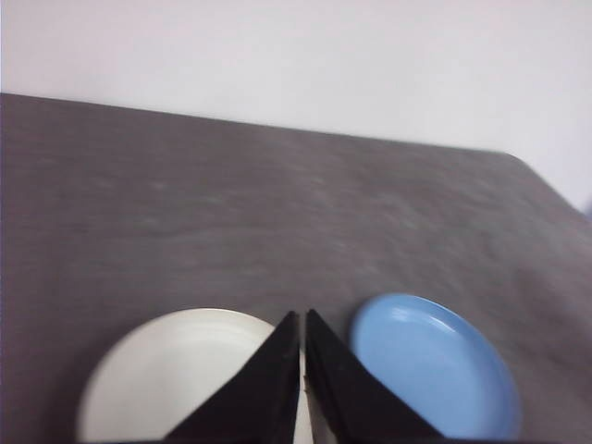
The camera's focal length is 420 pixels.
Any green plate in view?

no

Which is nearer in depth, the surface at (x=111, y=157) or the surface at (x=270, y=420)?

the surface at (x=270, y=420)

Compared with the surface at (x=548, y=209), is the blue plate closer to the camera?

yes

